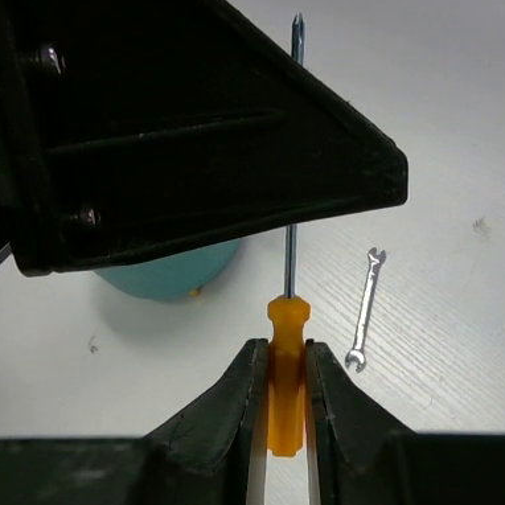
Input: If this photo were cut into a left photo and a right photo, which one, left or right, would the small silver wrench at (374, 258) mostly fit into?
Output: right
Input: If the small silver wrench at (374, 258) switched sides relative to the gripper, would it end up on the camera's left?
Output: yes
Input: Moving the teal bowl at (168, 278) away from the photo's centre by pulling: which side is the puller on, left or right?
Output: left
